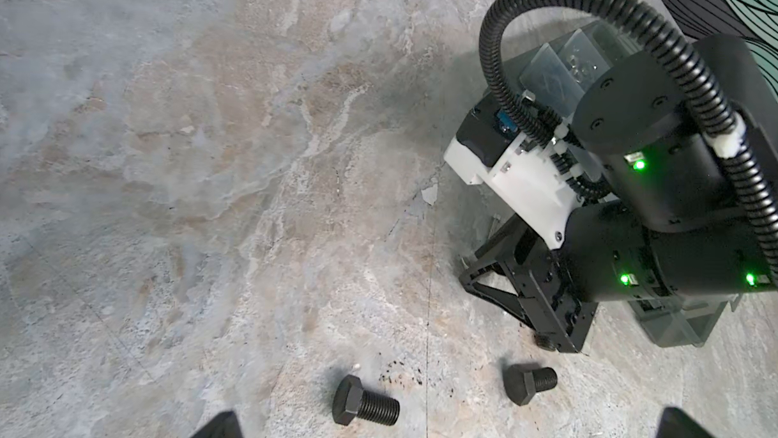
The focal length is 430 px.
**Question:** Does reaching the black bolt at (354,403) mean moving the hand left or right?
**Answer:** Left

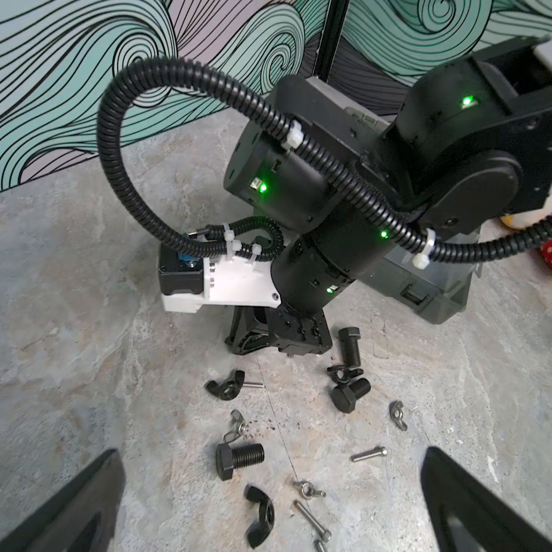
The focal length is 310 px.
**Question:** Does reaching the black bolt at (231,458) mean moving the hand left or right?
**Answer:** Left

